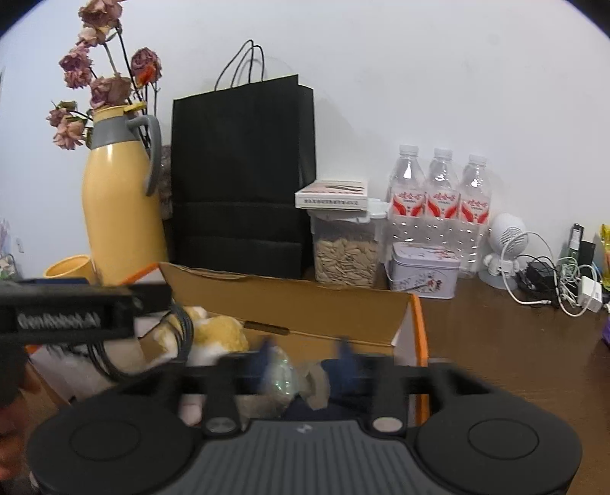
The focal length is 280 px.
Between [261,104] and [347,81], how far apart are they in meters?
0.18

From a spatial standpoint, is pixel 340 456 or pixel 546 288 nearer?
pixel 340 456

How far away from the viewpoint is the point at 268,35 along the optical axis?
0.41m

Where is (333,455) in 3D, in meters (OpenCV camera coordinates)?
(0.005, 0.035, 0.047)

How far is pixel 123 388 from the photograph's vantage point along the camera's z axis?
66 mm

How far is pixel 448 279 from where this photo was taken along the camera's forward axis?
390mm

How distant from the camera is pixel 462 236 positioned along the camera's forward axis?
0.44 metres

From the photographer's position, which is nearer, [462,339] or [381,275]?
[462,339]

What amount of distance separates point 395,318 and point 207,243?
35.5 centimetres

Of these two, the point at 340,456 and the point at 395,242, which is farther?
the point at 395,242

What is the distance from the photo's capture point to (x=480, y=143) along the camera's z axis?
0.41 metres

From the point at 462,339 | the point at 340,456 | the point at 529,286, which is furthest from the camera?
the point at 529,286

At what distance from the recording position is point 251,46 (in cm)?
42.2

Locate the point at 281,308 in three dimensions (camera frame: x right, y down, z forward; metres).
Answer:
(-0.027, 0.038, 0.320)

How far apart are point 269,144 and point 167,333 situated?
0.30 meters

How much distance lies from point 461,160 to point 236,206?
0.41 metres

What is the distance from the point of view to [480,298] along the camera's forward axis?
1.316 ft

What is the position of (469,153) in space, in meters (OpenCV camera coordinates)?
(0.297, -0.220, 0.420)

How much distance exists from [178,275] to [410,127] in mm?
450

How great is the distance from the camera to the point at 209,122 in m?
0.41

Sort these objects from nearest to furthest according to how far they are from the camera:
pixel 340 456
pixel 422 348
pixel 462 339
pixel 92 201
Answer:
pixel 340 456, pixel 422 348, pixel 462 339, pixel 92 201

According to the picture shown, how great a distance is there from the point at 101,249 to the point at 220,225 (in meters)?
0.21

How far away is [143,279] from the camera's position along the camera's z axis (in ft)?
1.06
